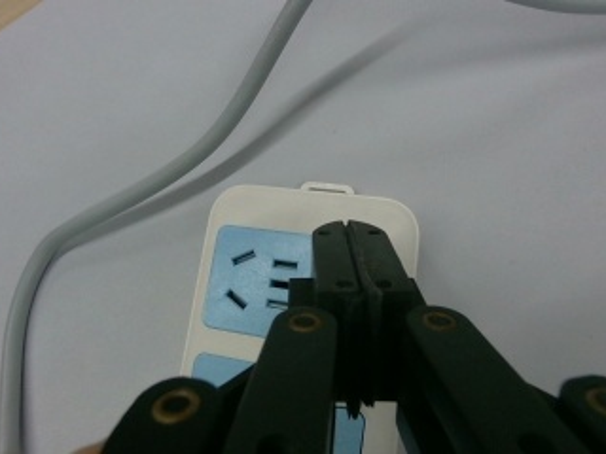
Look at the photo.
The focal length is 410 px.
Prompt: How far apart, point to point, are pixel (245,21) and pixel (447,154) in centimetres?
Response: 11.1 cm

Prompt: Pixel (167,33) is how far from the camera in centimetres?
Response: 19.9 cm

Prompt: Please determine how far apart pixel (252,116) and pixel (167,33) are. Give it in centimetres.
Response: 6.6 cm

Prompt: What is the distance between the camera and pixel (252,116) in centimetres?
Response: 17.9 cm

Prompt: Can you tell how much farther the camera is from pixel (21,297) than from pixel (447,154) in centimetres?
Response: 2.6 cm

